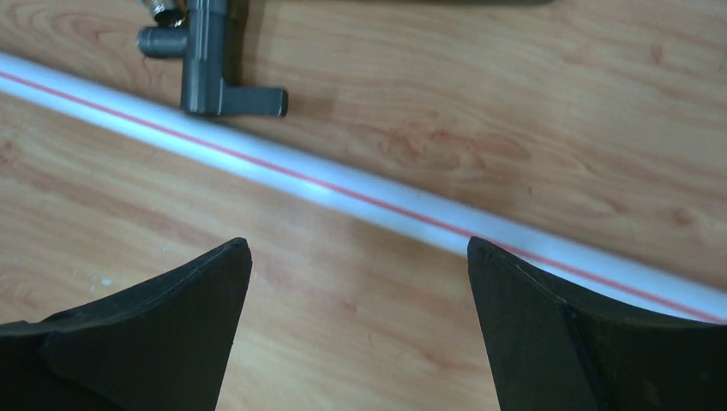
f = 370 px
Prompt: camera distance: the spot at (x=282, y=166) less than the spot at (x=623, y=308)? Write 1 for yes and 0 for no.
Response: 0

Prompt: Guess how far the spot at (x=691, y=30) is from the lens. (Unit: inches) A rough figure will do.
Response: approx. 7 inches

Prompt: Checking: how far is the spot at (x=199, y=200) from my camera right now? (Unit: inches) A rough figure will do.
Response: approx. 9 inches

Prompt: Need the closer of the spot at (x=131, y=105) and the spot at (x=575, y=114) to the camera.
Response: the spot at (x=575, y=114)

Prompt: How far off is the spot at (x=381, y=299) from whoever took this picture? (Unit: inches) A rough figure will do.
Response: approx. 9 inches

